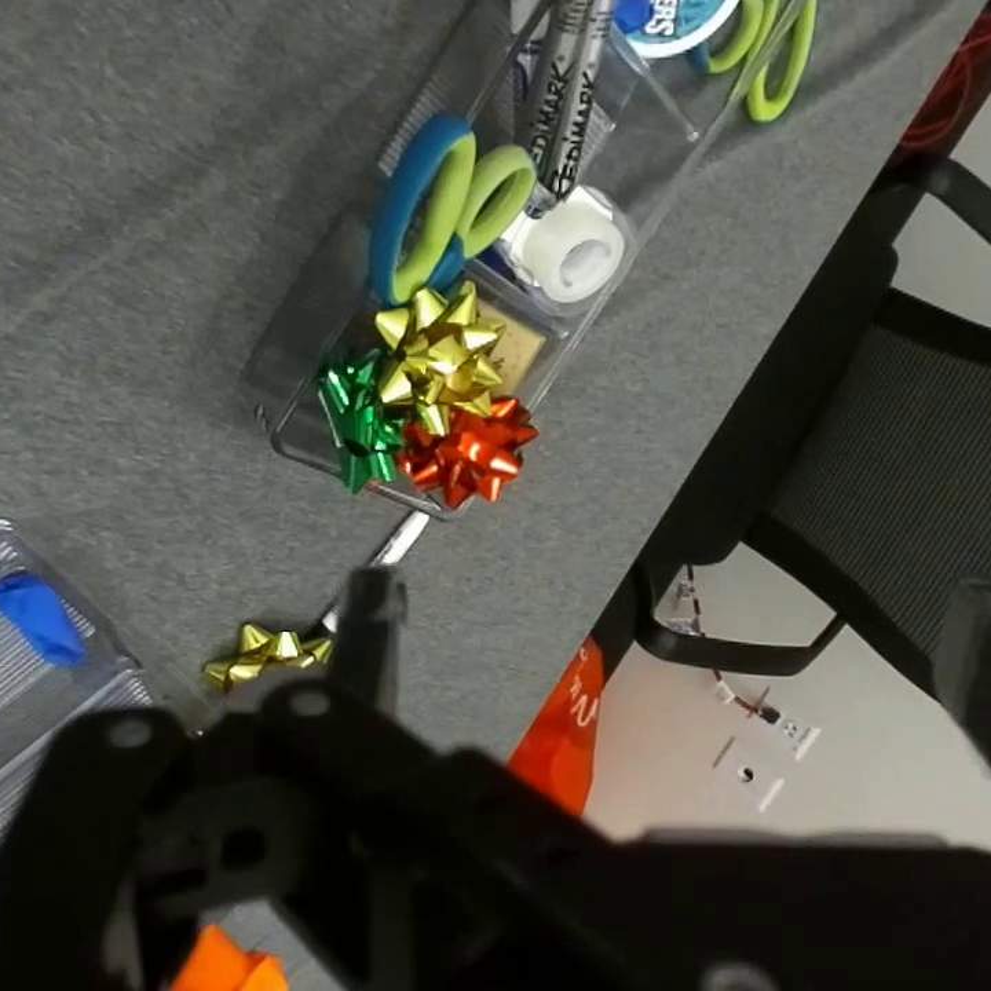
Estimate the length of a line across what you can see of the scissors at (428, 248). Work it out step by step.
Physical size ≈ 6.7 cm
Endpoints: (402, 303), (476, 152)
Size in the image = √((476 - 402)² + (303 - 152)²) = 168 px
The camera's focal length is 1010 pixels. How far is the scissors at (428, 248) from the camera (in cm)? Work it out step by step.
Distance = focal length × physical size / size in the image = 1010 × 6.7 / 168 = 40.3 cm
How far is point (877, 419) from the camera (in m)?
1.29
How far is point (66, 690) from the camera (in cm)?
48.4
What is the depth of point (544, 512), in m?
0.65
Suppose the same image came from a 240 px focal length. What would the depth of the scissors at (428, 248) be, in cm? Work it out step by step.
Distance = focal length × physical size / size in the image = 240 × 6.7 / 168 = 9.6 cm
